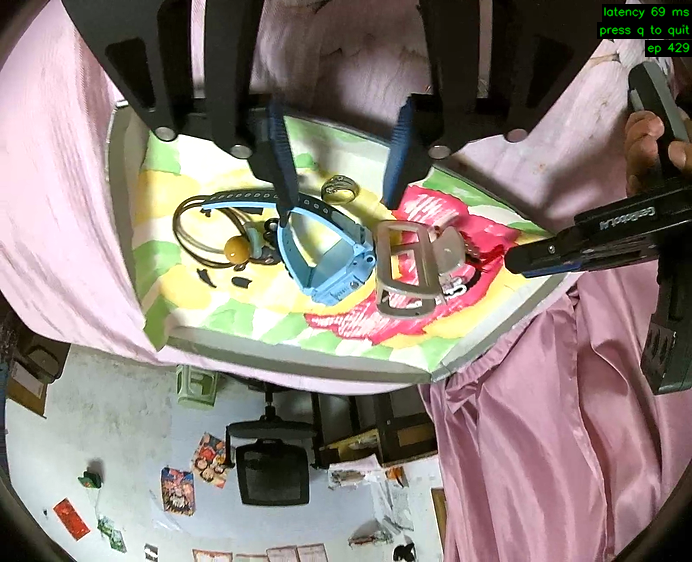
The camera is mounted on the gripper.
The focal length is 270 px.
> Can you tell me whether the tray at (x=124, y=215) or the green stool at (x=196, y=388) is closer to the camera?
The tray
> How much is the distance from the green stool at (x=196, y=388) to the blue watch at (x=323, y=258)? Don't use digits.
One hundred seventy-two centimetres
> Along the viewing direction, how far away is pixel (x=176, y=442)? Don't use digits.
One hundred thirty-one centimetres
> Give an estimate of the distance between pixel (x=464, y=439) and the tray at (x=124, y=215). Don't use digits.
One hundred two centimetres
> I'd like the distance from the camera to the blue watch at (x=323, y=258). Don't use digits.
Eighteen centimetres
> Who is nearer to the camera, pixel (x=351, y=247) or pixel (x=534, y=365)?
Pixel (x=351, y=247)
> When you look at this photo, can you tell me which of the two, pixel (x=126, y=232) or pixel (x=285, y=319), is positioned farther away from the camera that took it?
Pixel (x=285, y=319)
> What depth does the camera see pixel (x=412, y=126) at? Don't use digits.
Seven centimetres
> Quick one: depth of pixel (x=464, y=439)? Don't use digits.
Seventy-one centimetres
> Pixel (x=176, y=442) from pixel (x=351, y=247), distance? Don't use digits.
Two hundred six centimetres
